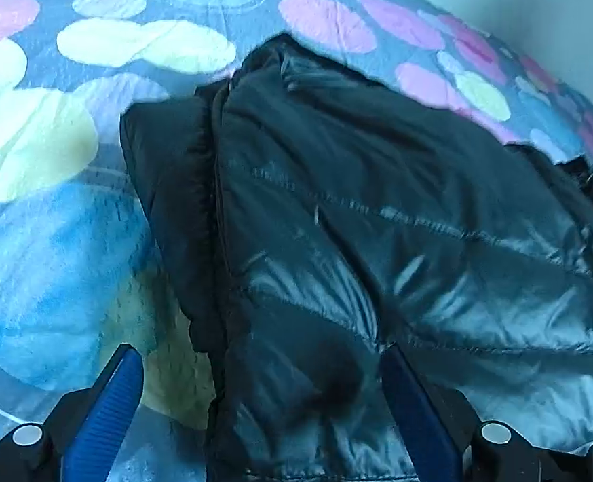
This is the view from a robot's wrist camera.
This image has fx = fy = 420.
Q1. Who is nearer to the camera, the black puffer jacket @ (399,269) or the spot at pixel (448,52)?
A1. Looking at the black puffer jacket @ (399,269) and the spot at pixel (448,52), the camera sits closer to the black puffer jacket @ (399,269).

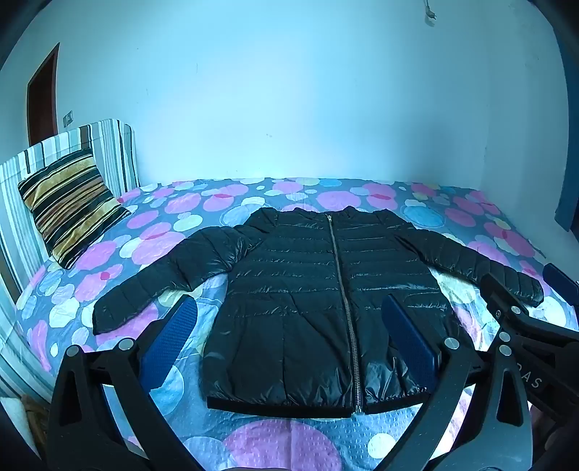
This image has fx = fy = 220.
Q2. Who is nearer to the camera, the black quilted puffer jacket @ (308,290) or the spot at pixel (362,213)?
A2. Looking at the black quilted puffer jacket @ (308,290) and the spot at pixel (362,213), the camera sits closer to the black quilted puffer jacket @ (308,290).

